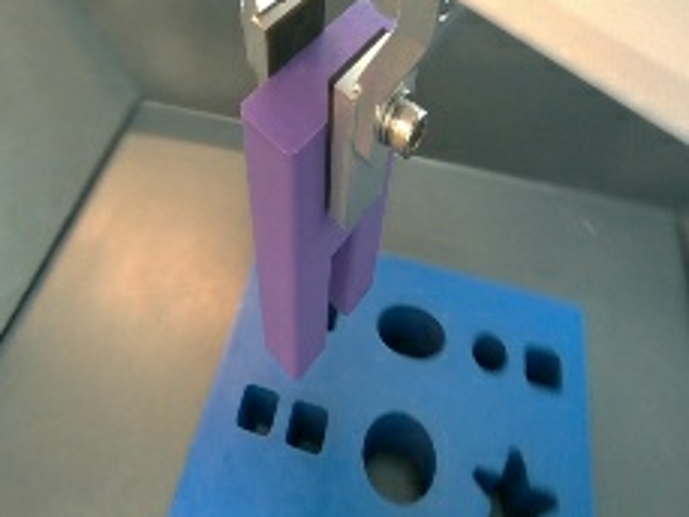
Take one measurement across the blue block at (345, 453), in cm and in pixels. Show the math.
Real span ≈ 23.3 cm
Edges: (191, 453), (588, 453)
Span in the image = 588 - 191 = 397 px
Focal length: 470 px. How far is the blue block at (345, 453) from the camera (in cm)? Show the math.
Distance from the camera = focal length · real span / span in the image = 470 · 23.3 / 397 = 27.6 cm
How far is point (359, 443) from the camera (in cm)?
28.0
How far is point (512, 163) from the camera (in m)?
0.431
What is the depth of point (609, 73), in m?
0.064
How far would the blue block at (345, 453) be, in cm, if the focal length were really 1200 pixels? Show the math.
Distance from the camera = focal length · real span / span in the image = 1200 · 23.3 / 397 = 70.4 cm
